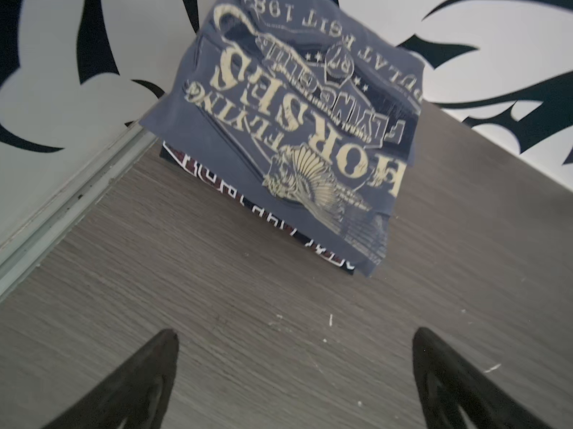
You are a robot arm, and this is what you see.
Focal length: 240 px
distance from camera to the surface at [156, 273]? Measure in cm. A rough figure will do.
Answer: 22 cm.
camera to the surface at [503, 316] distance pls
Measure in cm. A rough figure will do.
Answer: 29 cm.
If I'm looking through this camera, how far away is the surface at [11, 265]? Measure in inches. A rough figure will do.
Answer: 9 in.
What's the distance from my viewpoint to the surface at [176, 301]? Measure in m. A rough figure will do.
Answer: 0.22 m.
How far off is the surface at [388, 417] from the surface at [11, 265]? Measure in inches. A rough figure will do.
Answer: 15 in.
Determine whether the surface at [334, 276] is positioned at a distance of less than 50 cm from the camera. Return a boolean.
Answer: True
